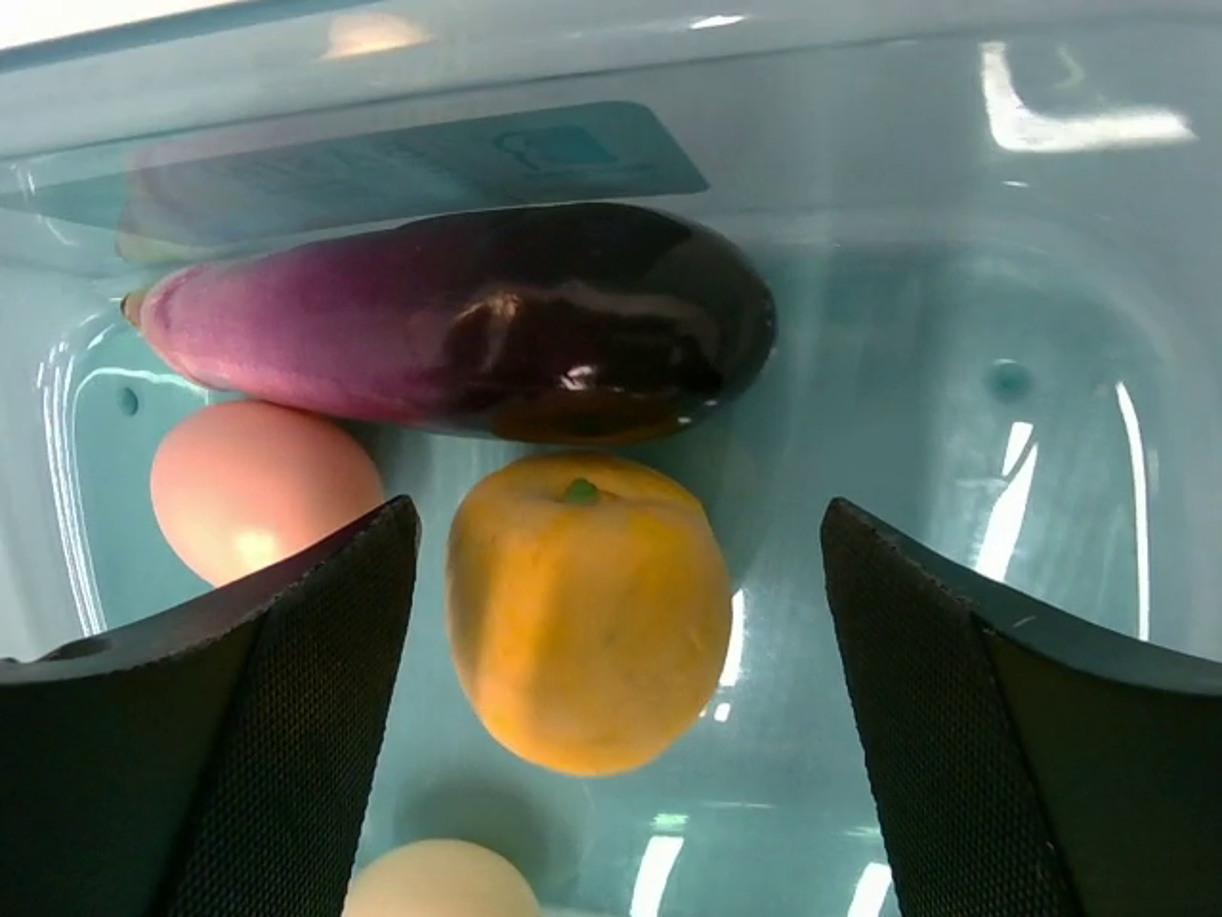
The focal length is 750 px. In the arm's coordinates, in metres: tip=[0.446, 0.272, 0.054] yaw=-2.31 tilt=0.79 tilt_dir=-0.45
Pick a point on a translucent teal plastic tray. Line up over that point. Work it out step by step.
Translucent teal plastic tray: pixel (1070, 287)
Going straight down, the gripper lands at: (613, 547)
Error right in the image ≈ 0.085 m
Error up in the image ≈ 0.051 m
Image right, in the arm's axes = (cos(yaw), sin(yaw)) = (cos(-2.31), sin(-2.31)) = (-0.674, -0.739)
Image up, in the arm's axes = (-sin(yaw), cos(yaw)) = (0.739, -0.674)
Move = error right × image right + error up × image up = 0.085 × (-0.674, -0.739) + 0.051 × (0.739, -0.674) = (-0.020, -0.097) m
Target = tip + move = (0.446, 0.272) + (-0.020, -0.097) = (0.426, 0.175) m
Distance to move = √((-0.020)² + (-0.097)²) = 0.099 m
Already lined up (within 0.02 m)? 0.099 ≥ 0.02, so no
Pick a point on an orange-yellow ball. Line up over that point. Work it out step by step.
Orange-yellow ball: pixel (590, 608)
Going straight down, the gripper lands at: (613, 547)
Error right in the image ≈ 0.003 m
Error up in the image ≈ -0.005 m
Image right, in the arm's axes = (cos(yaw), sin(yaw)) = (cos(-2.31), sin(-2.31)) = (-0.674, -0.739)
Image up, in the arm's axes = (-sin(yaw), cos(yaw)) = (0.739, -0.674)
Move = error right × image right + error up × image up = 0.003 × (-0.674, -0.739) + (-0.005) × (0.739, -0.674) = (-0.006, 0.001) m
Target = tip + move = (0.446, 0.272) + (-0.006, 0.001) = (0.440, 0.273) m
Distance to move = √((-0.006)² + 0.001²) = 0.006 m
Already lined up (within 0.02 m)? 0.006 < 0.02, so yes
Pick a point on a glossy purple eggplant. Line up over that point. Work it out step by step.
Glossy purple eggplant: pixel (457, 316)
Going straight down, the gripper lands at: (613, 547)
Error right in the image ≈ -0.023 m
Error up in the image ≈ 0.045 m
Image right, in the arm's axes = (cos(yaw), sin(yaw)) = (cos(-2.31), sin(-2.31)) = (-0.674, -0.739)
Image up, in the arm's axes = (-sin(yaw), cos(yaw)) = (0.739, -0.674)
Move = error right × image right + error up × image up = -0.023 × (-0.674, -0.739) + 0.045 × (0.739, -0.674) = (0.049, -0.013) m
Target = tip + move = (0.446, 0.272) + (0.049, -0.013) = (0.495, 0.259) m
Distance to move = √(0.049² + (-0.013)²) = 0.051 m
Already lined up (within 0.02 m)? 0.051 ≥ 0.02, so no
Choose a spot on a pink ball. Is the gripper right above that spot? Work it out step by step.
Pink ball: pixel (258, 486)
Going straight down, the gripper lands at: (613, 547)
Error right in the image ≈ -0.080 m
Error up in the image ≈ 0.010 m
Image right, in the arm's axes = (cos(yaw), sin(yaw)) = (cos(-2.31), sin(-2.31)) = (-0.674, -0.739)
Image up, in the arm's axes = (-sin(yaw), cos(yaw)) = (0.739, -0.674)
Move = error right × image right + error up × image up = -0.080 × (-0.674, -0.739) + 0.010 × (0.739, -0.674) = (0.061, 0.052) m
Target = tip + move = (0.446, 0.272) + (0.061, 0.052) = (0.507, 0.324) m
Distance to move = √(0.061² + 0.052²) = 0.080 m
Lined up (within 0.02 m)? 0.080 ≥ 0.02, so no
